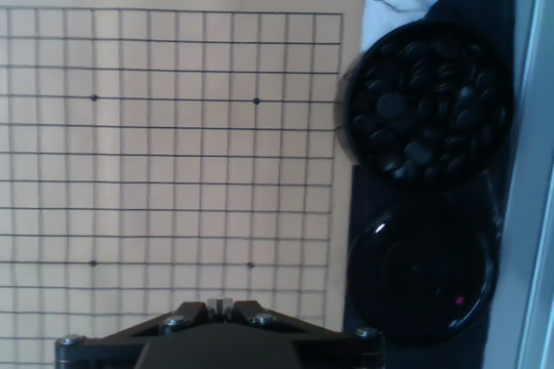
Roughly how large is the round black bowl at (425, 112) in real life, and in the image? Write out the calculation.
Real size ≈ 12.6 cm
Edge pixels: (378, 175), (476, 33)
Apparent size = √((476 - 378)² + (175 - 33)²) = 173 px
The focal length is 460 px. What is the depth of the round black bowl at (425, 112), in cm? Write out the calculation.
Depth = focal length × real size / apparent size = 460 × 12.6 / 173 = 33.5 cm
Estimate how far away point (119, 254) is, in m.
0.400
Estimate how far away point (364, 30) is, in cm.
38.1
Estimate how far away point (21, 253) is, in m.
0.398
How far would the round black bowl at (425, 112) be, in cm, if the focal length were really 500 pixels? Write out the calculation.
Depth = focal length × real size / apparent size = 500 × 12.6 / 173 = 36.4 cm
